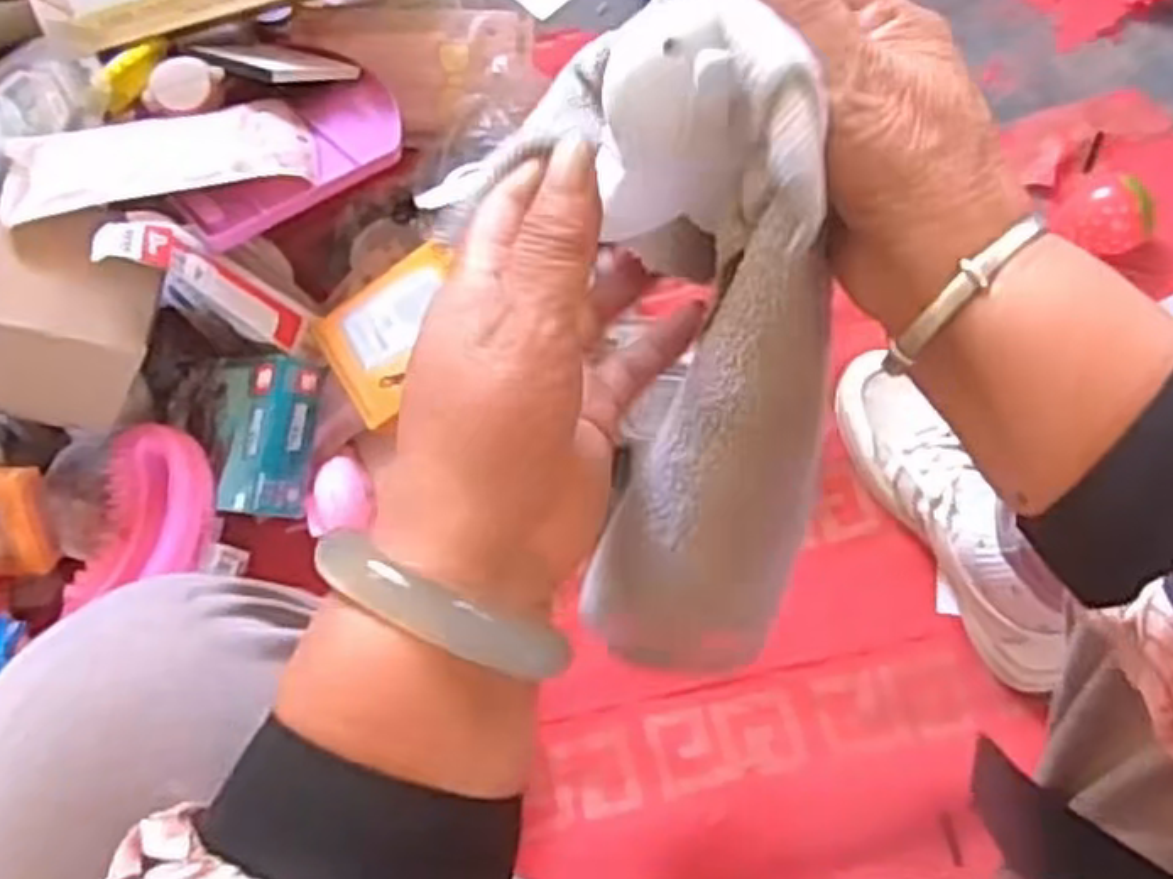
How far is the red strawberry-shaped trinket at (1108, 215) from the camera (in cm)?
83.8
